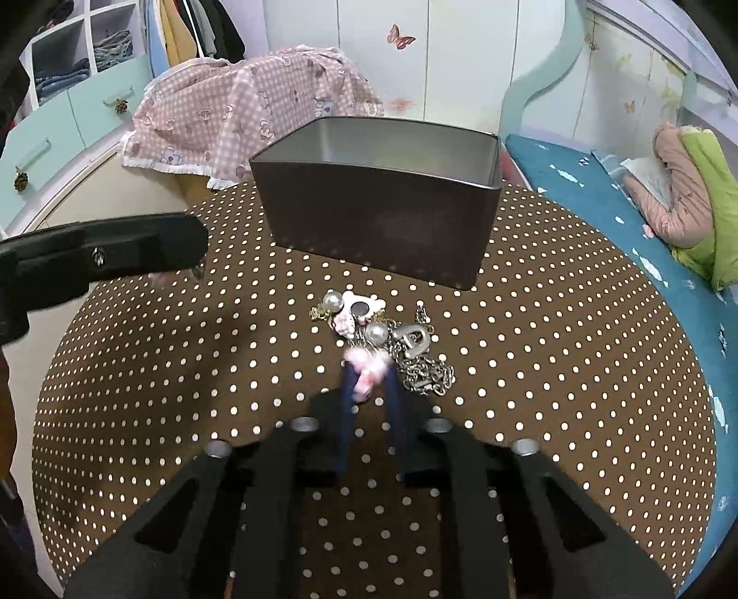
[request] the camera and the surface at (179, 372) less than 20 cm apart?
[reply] Yep
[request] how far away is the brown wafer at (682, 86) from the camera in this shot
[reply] I don't see a brown wafer.
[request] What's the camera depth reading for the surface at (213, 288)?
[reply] 17.5 cm
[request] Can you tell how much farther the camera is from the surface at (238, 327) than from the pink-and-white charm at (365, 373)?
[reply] 2.9 cm
